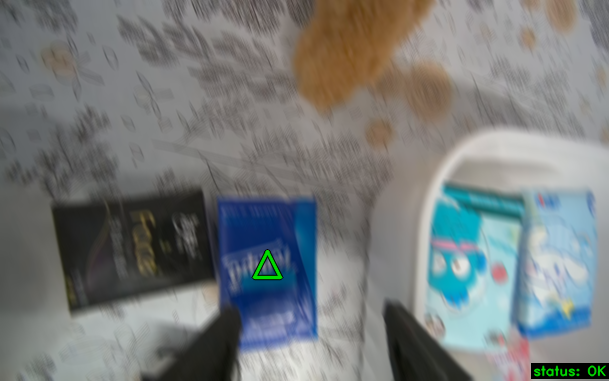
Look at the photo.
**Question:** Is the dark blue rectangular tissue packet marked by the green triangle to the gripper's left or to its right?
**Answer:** Left.

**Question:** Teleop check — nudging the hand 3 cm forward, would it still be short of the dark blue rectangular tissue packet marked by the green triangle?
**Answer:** No.

